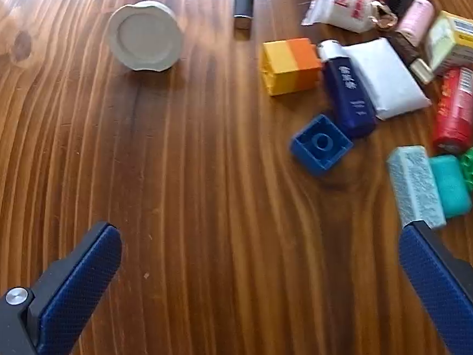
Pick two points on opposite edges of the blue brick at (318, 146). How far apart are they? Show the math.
Real size: about 3.8 cm
Edges: (300, 164), (338, 128)
Size in the image = sqrt((338 - 300)^2 + (164 - 128)^2) = 52 px
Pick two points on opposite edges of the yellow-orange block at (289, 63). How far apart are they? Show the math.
Real size: about 4.4 cm
Edges: (285, 39), (294, 92)
Size in the image = sqrt((294 - 285)^2 + (92 - 39)^2) = 54 px
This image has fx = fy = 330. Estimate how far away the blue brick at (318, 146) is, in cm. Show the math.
Depth = focal length * real size / size in the image = 330 * 3.8 / 52 = 24.1 cm
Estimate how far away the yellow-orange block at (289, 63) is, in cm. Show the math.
Depth = focal length * real size / size in the image = 330 * 4.4 / 54 = 26.9 cm
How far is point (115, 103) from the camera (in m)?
0.258
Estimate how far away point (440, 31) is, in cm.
28.6
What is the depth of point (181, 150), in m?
0.245
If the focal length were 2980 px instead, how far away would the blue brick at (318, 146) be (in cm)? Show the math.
Depth = focal length * real size / size in the image = 2980 * 3.8 / 52 = 217.8 cm
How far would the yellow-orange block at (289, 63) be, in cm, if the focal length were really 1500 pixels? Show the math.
Depth = focal length * real size / size in the image = 1500 * 4.4 / 54 = 122.2 cm
